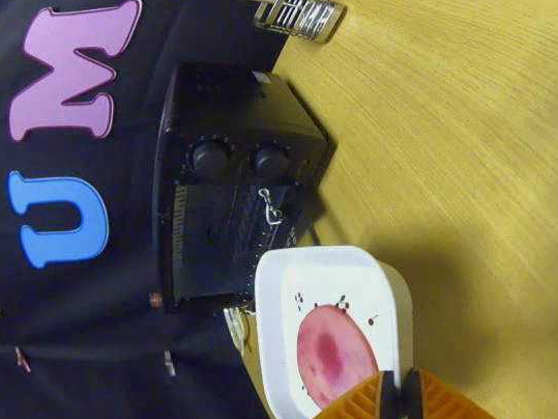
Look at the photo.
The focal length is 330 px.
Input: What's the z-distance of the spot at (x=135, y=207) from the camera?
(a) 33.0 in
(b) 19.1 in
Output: a
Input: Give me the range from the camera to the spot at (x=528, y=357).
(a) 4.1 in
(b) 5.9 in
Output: b
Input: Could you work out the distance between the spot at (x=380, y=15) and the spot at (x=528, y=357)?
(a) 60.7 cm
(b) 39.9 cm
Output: b
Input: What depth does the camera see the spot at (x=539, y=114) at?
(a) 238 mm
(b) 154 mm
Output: b
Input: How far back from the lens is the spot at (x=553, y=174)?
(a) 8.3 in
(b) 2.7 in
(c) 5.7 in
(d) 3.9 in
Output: c
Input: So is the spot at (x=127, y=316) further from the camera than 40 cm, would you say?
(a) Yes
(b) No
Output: a
